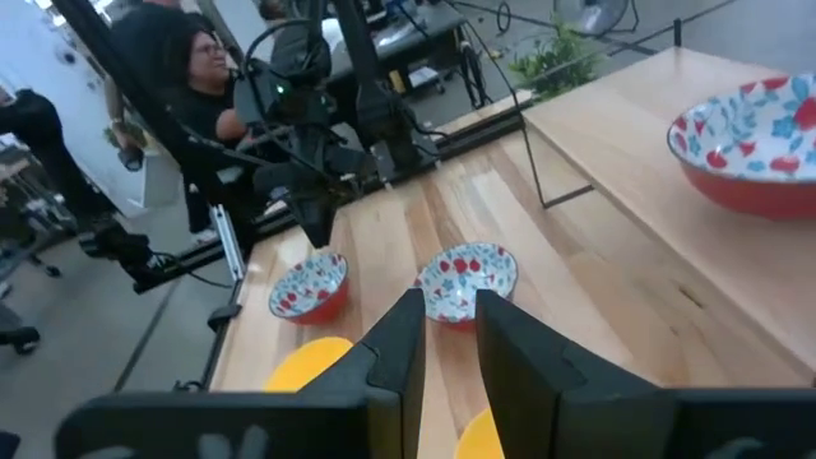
- camera depth of the floral mini bowl at x=474, y=267: 50.1 cm.
- side offset the floral mini bowl at x=474, y=267: Right by 6.8 cm.
